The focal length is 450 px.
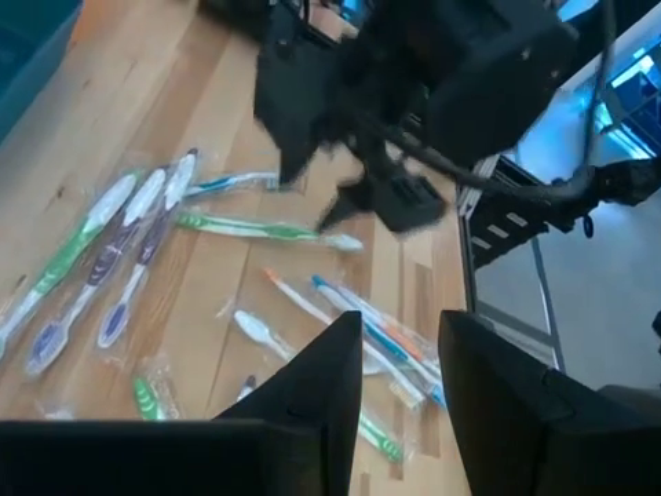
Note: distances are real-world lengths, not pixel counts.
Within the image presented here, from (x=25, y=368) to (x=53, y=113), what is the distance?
0.206 m

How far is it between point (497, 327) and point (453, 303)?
4.971ft

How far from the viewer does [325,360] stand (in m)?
0.076

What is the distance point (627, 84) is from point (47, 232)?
451.2cm

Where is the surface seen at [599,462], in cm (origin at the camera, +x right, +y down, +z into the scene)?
(2.8, 2.3, 4.4)

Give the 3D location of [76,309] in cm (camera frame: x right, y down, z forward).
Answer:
(-16.6, 4.0, 30.5)

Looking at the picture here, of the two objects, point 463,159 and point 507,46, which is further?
point 463,159

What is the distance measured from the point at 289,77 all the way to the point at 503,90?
132 mm

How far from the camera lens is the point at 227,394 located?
1.085 ft

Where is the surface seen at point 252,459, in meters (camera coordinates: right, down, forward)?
(-0.006, 0.016, 0.034)

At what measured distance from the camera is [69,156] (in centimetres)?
36.0

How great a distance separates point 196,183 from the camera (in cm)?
40.7

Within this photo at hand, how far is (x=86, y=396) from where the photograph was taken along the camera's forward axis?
0.936ft

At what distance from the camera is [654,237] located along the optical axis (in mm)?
3557

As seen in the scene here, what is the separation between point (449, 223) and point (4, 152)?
0.477 m

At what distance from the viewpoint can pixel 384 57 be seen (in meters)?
0.267

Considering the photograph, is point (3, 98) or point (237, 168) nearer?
point (3, 98)

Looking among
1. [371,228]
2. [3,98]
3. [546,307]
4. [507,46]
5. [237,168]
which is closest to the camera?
[507,46]

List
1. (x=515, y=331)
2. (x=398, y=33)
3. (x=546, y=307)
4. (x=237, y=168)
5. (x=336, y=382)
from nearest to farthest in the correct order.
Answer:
1. (x=336, y=382)
2. (x=398, y=33)
3. (x=237, y=168)
4. (x=515, y=331)
5. (x=546, y=307)

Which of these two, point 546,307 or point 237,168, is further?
point 546,307

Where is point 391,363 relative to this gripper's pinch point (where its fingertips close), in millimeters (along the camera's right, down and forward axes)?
(38, 86, 300)

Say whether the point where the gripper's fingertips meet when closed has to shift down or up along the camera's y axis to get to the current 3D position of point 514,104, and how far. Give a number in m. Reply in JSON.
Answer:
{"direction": "up", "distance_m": 0.091}

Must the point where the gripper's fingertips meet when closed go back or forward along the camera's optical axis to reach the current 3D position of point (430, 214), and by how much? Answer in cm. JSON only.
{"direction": "forward", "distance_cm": 18.3}

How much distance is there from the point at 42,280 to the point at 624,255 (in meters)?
3.570

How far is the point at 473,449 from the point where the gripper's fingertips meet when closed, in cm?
3.4

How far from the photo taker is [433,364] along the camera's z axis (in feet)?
1.443

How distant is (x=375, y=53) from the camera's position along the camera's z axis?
27.0cm
